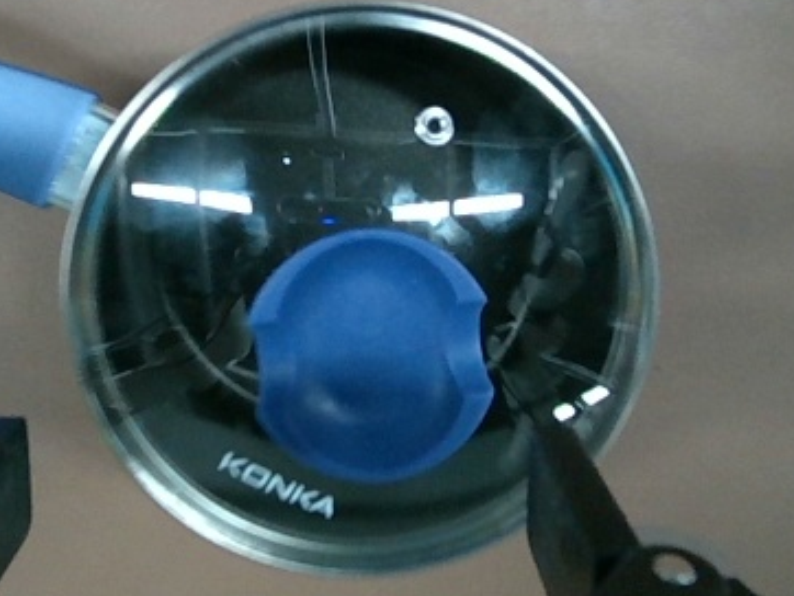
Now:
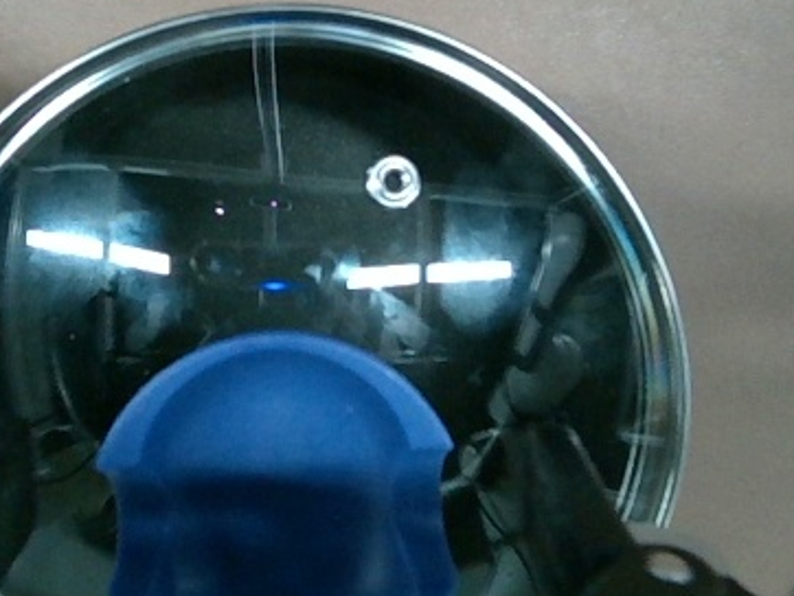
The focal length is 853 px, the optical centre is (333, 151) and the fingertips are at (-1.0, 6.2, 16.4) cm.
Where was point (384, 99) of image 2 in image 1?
[420, 66]
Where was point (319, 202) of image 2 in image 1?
[366, 151]
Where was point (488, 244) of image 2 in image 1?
[504, 180]
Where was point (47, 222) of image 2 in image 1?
[179, 168]
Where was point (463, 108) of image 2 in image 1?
[481, 71]
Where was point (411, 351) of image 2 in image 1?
[452, 250]
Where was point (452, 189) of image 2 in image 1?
[476, 136]
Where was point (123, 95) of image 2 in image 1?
[232, 70]
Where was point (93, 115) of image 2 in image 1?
[204, 91]
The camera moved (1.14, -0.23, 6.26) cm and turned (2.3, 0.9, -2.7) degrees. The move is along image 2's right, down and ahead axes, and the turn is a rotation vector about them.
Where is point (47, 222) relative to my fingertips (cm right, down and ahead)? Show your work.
In image 1: (179, 168)
Lens distortion: small
With the camera's turn undone = (179, 168) rotated by (-2.3, -0.9, 2.7) degrees = (163, 195)
Shift in x = 163 - 47 = 116 px
Pixels from centre = 163 - 333 = -170 px
Depth = (focal length * move right - pixels from centre * move ahead) / shift = (853 * 1.14 - (-170) * 6.26) / 116 = (972.42 - (-1064.2)) / 116 = 2036.62 / 116 = 17.6 cm
Right of the camera = (x - centre x) * depth / focal length = (47 - 333) * 17.6 / 853 = -5.9 cm
Down from the camera = (y - centre y) * depth / focal length = (222 - 151) * 17.6 / 853 = 1.5 cm
Offset = (right, down, depth) - fingertips = (-5.9, 1.5, 17.6) - (-1.0, 6.2, 16.4) = (-4.9, -4.7, 1.2) cm
If I closed now, would that point be between the fingertips? no
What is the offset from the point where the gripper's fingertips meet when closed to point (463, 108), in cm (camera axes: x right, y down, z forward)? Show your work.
In image 1: (481, 71)
Lens distortion: small
With the camera's turn undone = (481, 71) rotated by (-2.3, -0.9, 2.7) degrees = (470, 112)
Shift in x = 470 - 463 = 7 px, too small to triangulate
Depth by eye ~ 17.1 cm
Right of the camera = (x - centre x) * depth / focal length = (463 - 333) * 17.1 / 853 = 2.6 cm
Down from the camera = (y - centre y) * depth / focal length = (108 - 151) * 17.1 / 853 = -0.9 cm
Offset = (right, down, depth) - fingertips = (2.6, -0.9, 17.1) - (-1.0, 6.2, 16.4) = (3.6, -7.1, 0.7) cm
If I closed now, would that point be between the fingertips? no
